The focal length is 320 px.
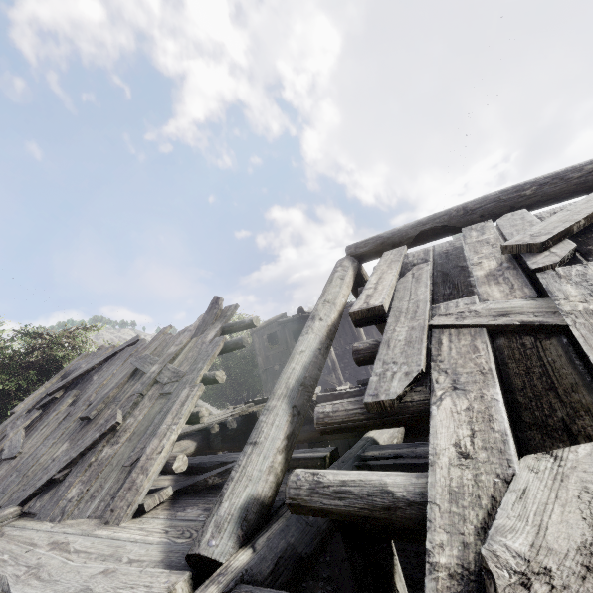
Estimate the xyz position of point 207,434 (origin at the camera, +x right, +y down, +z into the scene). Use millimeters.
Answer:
(-2231, 3471, 7830)

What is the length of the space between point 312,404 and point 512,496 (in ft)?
22.5

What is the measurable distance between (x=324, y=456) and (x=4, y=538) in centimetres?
403

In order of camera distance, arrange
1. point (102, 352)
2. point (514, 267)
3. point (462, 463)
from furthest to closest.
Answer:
point (102, 352)
point (514, 267)
point (462, 463)

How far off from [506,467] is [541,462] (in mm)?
135

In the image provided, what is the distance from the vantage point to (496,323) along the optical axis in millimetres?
2250

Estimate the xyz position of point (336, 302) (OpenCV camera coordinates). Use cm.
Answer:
(60, 11, 479)

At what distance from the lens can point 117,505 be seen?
3.61 m

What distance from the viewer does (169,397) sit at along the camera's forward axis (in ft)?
17.1

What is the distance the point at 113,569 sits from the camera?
231 centimetres

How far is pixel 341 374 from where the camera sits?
776 inches

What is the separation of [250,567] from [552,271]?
2.97 metres

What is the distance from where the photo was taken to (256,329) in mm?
20371

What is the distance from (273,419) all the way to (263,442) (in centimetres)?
25

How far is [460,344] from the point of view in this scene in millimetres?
2277

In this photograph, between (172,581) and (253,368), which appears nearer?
(172,581)

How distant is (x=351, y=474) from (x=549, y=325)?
5.03 ft

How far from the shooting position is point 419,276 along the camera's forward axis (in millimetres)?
3759

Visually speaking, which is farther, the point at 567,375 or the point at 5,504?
the point at 5,504

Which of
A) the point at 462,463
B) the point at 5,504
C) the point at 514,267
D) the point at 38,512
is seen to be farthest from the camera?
the point at 5,504

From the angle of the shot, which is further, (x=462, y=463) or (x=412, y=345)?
(x=412, y=345)

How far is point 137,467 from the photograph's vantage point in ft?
13.1

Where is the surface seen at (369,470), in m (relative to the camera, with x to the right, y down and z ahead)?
(0.76, 1.83, 3.29)
